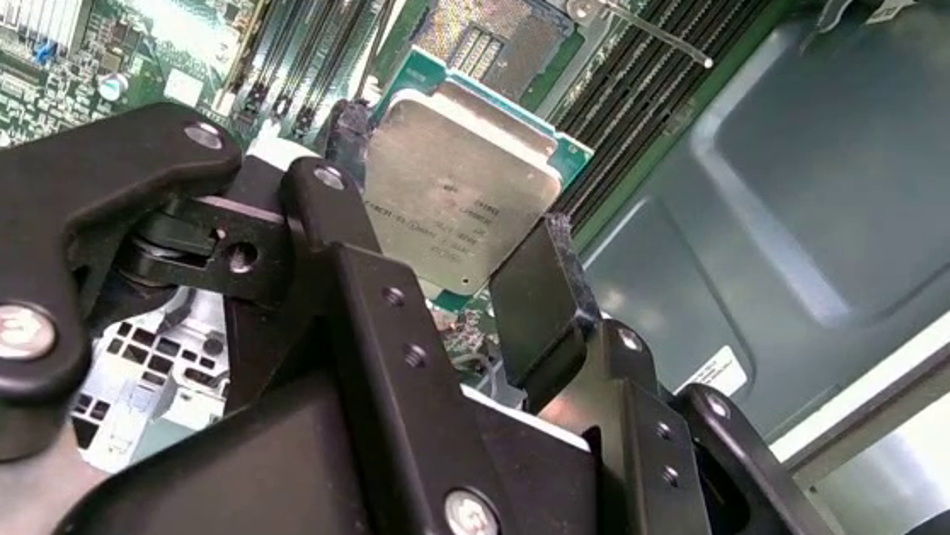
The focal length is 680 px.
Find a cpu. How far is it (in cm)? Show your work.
Position in the image: (460, 201)
Endpoints: (370, 134), (531, 228)
Span in the image = sqrt((531 - 370)^2 + (228 - 134)^2) = 186 px
Physical span ≈ 4.3 cm
Depth = focal length * physical span / span in the image = 680 * 4.3 / 186 = 15.7 cm
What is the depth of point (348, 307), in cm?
8.4
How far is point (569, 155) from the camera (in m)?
0.147
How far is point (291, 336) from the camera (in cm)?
9.6
